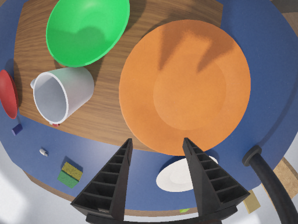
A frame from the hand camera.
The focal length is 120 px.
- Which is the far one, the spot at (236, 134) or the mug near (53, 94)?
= spot at (236, 134)
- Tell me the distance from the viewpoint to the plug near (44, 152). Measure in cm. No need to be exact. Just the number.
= 26
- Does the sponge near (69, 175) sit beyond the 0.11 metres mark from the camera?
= yes
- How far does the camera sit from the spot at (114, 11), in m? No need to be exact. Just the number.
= 0.13
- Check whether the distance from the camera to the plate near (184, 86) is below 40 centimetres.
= yes
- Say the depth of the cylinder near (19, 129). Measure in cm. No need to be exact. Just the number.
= 21
